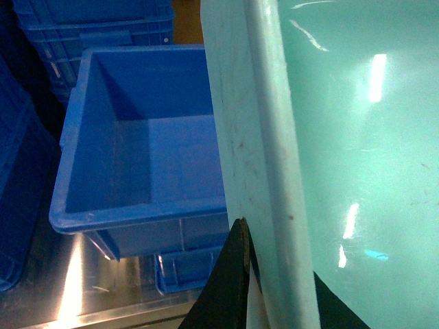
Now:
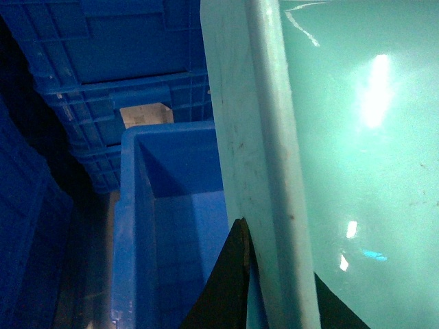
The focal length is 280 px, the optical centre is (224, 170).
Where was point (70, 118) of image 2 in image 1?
[49, 56]
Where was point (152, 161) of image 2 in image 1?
[109, 80]
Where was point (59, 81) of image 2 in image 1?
[37, 19]
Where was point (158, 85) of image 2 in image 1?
[120, 29]
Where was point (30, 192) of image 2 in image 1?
[16, 116]
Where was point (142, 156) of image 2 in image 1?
[100, 73]
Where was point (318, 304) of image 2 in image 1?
on the gripper
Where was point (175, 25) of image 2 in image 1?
out of view
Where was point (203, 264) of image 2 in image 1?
[151, 167]
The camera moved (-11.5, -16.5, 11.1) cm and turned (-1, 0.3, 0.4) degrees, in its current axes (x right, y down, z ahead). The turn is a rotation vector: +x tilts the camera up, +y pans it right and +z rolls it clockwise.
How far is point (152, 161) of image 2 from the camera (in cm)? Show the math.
Same point in image 1: (109, 80)
Lens distortion: small
Without the rotation = (109, 80) rotated by (1, -0.3, -0.4) degrees = (106, 75)
Parallax in y = 75 − 161 = -86 px
Pixels from centre = 75 − 170 = -95 px
Depth = (focal length × move down − pixels from centre × move ahead) ÷ parallax = (280 × (-16.5) − (-95) × 11.1) ÷ (-86) = (-4620 − (-1054.5)) ÷ (-86) = -3565.5 ÷ (-86) = 41.5 cm
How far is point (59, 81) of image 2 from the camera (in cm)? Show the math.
Same point in image 1: (37, 19)
Lens distortion: small
Without the rotation = (37, 19) rotated by (1, -0.3, -0.4) degrees = (32, 13)
Parallax in y = 13 − 81 = -68 px
Pixels from centre = 13 − 170 = -157 px
Depth = (focal length × move down − pixels from centre × move ahead) ÷ parallax = (280 × (-16.5) − (-157) × 11.1) ÷ (-68) = (-4620 − (-1742.7)) ÷ (-68) = -2877.3 ÷ (-68) = 42.3 cm
